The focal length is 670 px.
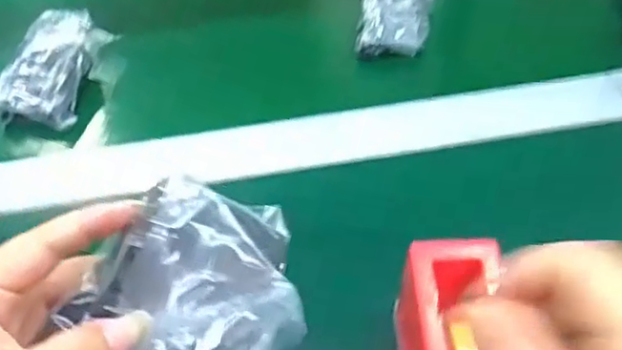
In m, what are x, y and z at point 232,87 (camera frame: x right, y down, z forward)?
(-0.077, -0.085, 0.646)

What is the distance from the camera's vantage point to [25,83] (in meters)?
0.537

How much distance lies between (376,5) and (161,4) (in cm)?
20.3

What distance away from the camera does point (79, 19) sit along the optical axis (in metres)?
0.587

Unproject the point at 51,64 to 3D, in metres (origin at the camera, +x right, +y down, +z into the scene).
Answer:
(-0.218, -0.093, 0.553)

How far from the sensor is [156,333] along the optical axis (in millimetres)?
260

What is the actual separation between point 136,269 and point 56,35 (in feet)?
1.257

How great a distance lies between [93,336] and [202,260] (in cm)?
5.0

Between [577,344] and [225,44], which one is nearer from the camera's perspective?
[577,344]

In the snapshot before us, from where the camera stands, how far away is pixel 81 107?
571 mm

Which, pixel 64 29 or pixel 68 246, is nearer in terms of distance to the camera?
pixel 68 246

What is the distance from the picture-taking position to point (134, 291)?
10.48 inches

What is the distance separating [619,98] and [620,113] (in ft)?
0.051

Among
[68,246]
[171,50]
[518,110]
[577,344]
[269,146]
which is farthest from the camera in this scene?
[171,50]

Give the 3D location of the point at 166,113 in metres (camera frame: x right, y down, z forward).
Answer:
(-0.140, -0.059, 0.644)

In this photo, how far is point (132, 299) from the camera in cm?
26.6

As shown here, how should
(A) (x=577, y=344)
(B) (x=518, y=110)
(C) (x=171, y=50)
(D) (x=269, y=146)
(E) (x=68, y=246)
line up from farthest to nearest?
1. (C) (x=171, y=50)
2. (B) (x=518, y=110)
3. (D) (x=269, y=146)
4. (E) (x=68, y=246)
5. (A) (x=577, y=344)

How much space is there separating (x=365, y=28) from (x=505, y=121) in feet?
0.478

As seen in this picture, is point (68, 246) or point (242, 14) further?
point (242, 14)

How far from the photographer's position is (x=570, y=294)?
202 millimetres

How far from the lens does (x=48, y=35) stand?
0.577 metres

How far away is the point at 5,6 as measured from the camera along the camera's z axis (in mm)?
752

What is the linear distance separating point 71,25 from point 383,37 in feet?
0.903
